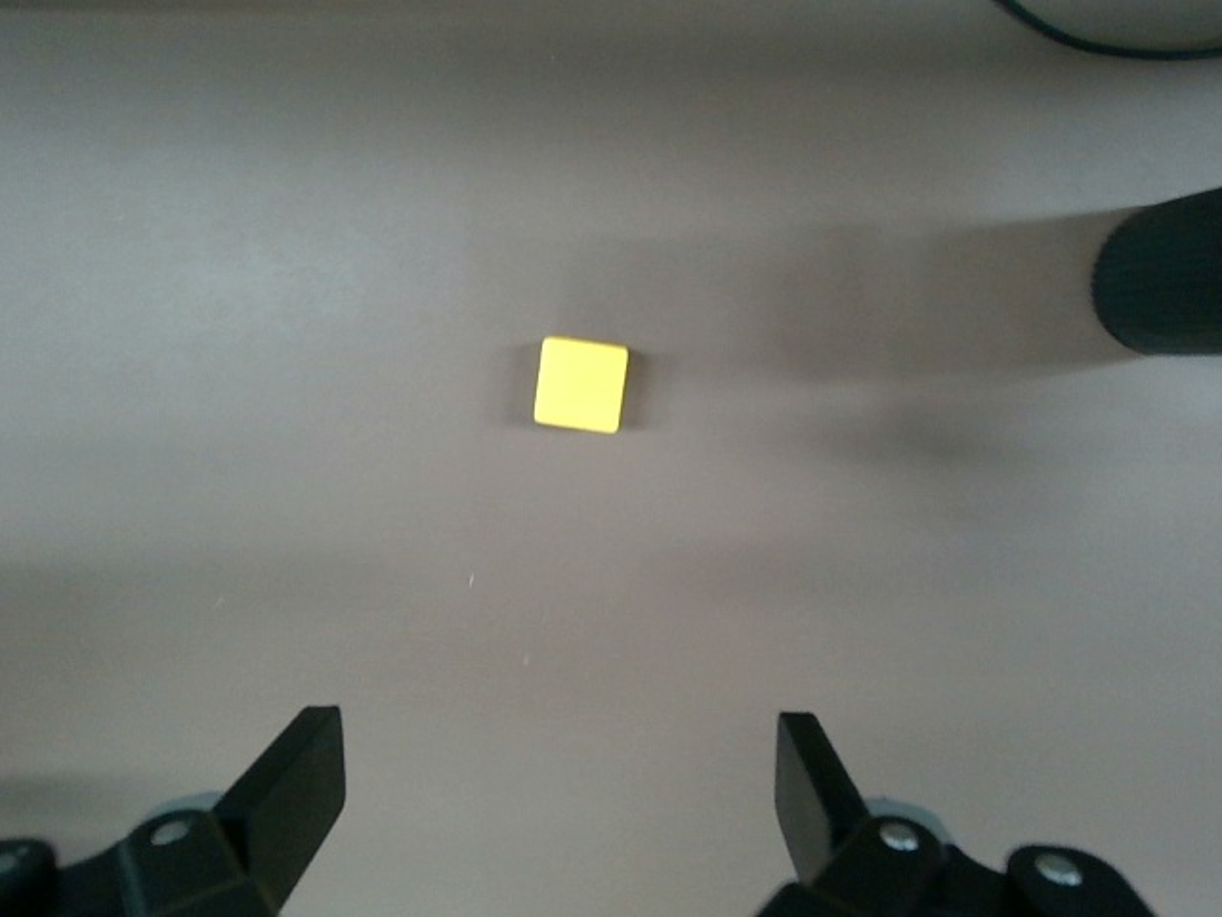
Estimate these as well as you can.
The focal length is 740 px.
I'd like to know the width of the yellow block at pixel 579,396.
1) 4.9 centimetres
2) 10.2 centimetres
1
Along the viewing direction, how far away is the yellow block at pixel 579,396?
1) 178.8 centimetres
2) 88.1 centimetres
3) 362.9 centimetres
4) 43.4 centimetres
4
